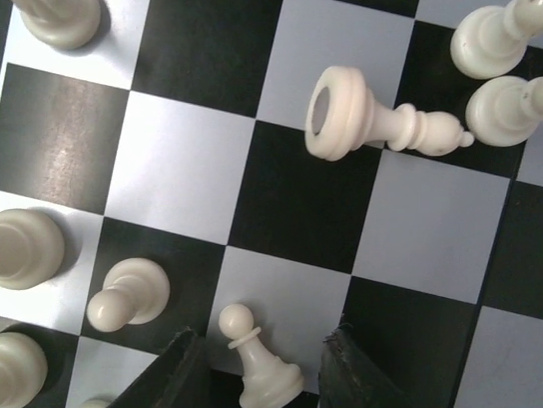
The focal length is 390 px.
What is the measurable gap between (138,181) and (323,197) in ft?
0.150

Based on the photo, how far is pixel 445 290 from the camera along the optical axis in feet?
0.318

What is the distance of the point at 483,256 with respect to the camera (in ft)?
0.317

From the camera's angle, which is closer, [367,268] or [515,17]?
[515,17]

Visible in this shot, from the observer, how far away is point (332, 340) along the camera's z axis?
79 millimetres

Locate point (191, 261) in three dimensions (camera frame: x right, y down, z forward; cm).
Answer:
(-2.0, 1.4, 9.6)

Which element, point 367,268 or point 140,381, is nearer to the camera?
point 140,381

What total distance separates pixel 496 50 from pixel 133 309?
0.314 ft

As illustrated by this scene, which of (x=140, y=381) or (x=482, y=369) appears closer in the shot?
(x=140, y=381)

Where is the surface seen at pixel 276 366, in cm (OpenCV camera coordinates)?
(0.1, 3.9, 9.4)

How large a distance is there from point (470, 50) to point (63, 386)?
128 millimetres

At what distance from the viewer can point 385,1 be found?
0.094 m

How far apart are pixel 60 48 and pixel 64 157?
0.087ft

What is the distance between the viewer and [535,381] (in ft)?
0.321

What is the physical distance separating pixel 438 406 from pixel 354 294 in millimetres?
36

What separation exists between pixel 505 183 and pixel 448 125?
0.023 meters

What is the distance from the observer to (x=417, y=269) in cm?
9.7

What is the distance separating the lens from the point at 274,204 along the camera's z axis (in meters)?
0.096

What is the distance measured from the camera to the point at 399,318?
0.318ft

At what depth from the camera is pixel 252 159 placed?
0.096 metres

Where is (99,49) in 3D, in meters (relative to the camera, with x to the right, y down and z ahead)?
(-0.042, -0.038, 0.094)
